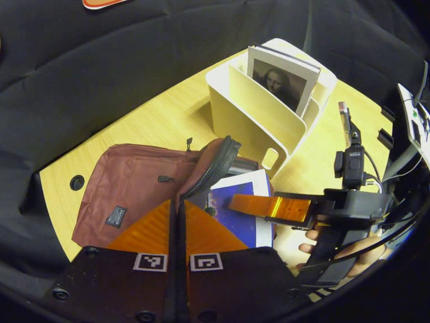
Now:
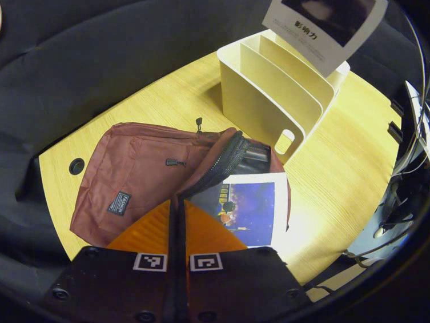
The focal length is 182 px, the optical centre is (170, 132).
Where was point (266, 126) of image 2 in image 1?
[253, 144]
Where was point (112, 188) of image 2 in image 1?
[110, 203]
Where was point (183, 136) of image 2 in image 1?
[174, 155]
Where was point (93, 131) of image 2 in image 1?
[91, 150]
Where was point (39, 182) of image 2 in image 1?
[40, 196]
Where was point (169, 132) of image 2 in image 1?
[161, 152]
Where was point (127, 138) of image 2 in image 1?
[123, 158]
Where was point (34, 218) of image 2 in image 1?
[37, 230]
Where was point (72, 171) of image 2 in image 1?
[73, 187]
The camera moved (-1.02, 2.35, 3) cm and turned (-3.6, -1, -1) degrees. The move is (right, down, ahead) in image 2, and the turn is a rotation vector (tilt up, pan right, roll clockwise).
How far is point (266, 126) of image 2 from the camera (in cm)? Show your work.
Same point in image 1: (253, 144)
Lens distortion: too large to triangulate
Depth by eye ~ 32.4 cm
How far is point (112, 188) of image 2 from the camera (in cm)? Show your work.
Same point in image 1: (110, 203)
Lens distortion: too large to triangulate
Depth by eye ~ 30.5 cm
